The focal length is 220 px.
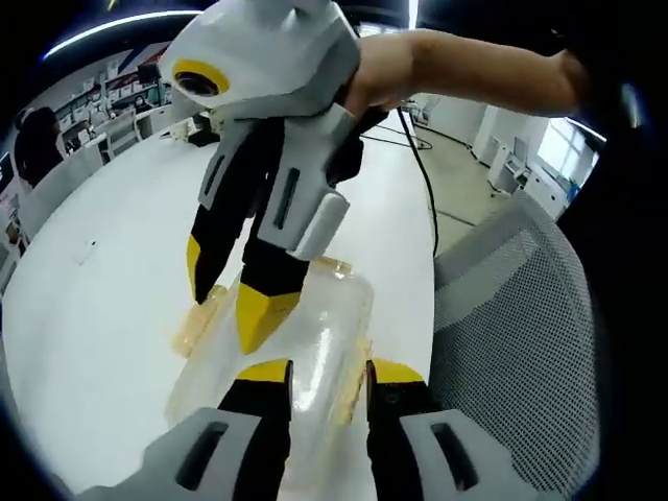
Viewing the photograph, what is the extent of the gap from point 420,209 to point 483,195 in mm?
2940

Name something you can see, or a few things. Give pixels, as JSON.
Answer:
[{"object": "black cable", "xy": [422, 168]}, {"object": "white table", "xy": [104, 261]}, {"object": "clear plastic food container", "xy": [336, 307]}, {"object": "grey mesh chair", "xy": [511, 334]}]

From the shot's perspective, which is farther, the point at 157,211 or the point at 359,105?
the point at 157,211

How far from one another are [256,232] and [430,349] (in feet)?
0.712

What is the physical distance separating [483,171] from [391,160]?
4107 mm

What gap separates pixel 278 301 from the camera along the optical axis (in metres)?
0.100

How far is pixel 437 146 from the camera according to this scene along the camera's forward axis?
3.641m

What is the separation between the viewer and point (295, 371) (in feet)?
0.613

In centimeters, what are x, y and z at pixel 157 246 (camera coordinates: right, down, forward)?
(-26.5, -1.7, 26.0)

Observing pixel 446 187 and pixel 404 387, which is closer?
pixel 404 387

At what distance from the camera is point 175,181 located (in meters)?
0.387

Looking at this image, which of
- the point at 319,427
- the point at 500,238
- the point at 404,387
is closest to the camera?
the point at 404,387

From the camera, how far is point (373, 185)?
1.419 feet

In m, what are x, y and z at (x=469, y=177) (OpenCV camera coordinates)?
(2.143, -1.242, 2.785)

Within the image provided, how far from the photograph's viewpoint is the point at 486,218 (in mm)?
234

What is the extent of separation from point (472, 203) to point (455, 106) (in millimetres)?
3078

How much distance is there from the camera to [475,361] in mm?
179

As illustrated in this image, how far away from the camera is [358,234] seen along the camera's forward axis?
1.062ft
